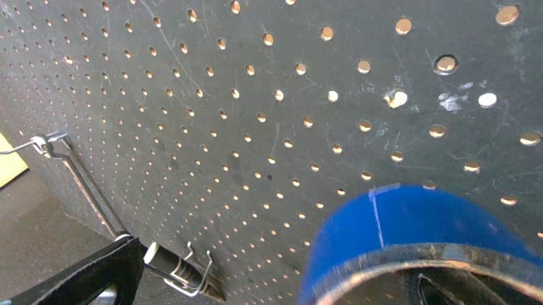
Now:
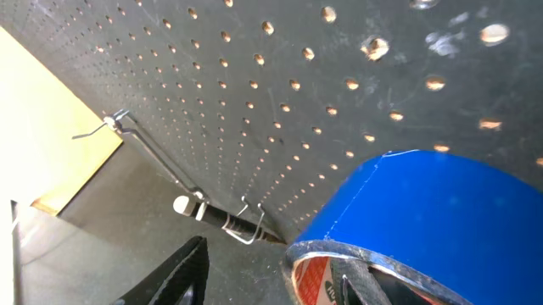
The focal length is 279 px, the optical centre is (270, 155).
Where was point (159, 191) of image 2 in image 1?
[63, 239]
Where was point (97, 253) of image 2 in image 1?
out of view
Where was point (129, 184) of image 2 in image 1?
[18, 229]
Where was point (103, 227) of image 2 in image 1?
out of view
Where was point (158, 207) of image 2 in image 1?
[59, 259]
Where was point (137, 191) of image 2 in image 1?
[31, 238]
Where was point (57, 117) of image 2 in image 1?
out of view
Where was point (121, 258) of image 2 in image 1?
out of view
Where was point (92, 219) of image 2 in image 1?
out of view
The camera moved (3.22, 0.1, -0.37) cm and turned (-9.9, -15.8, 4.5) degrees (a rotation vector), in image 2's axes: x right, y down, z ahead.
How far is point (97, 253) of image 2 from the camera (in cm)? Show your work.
In image 1: out of view, so can't triangulate
Depth by eye ≈ 63.7 cm
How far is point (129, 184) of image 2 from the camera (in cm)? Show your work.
In image 1: (18, 229)
Lens distortion: small
Corrected for the turn = (18, 229) rotated by (9.9, 15.8, -4.5) degrees = (140, 184)
Disparity in x = 140 - 129 = 11 px
Pixels from centre = 140 - 270 = -130 px
Depth = (focal length * move right - pixels from centre * move ahead) / disparity = (279 * 3.22 - (-130) * (-0.37)) / 11 = (898.38 - 48.1) / 11 = 850.28 / 11 = 77.3 cm
